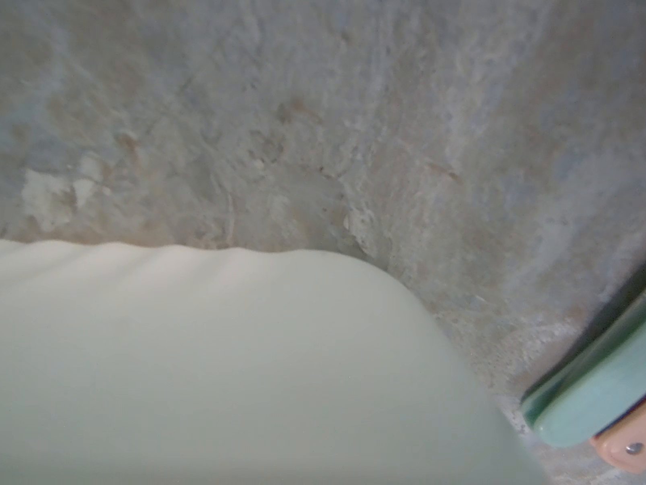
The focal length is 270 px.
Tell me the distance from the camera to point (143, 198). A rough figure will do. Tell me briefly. 0.07 m or so.
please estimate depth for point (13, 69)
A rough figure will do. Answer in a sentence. Its depth is about 0.06 m.
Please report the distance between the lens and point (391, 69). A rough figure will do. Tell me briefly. 0.06 m.
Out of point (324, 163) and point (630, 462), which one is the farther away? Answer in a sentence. It would be point (630, 462).
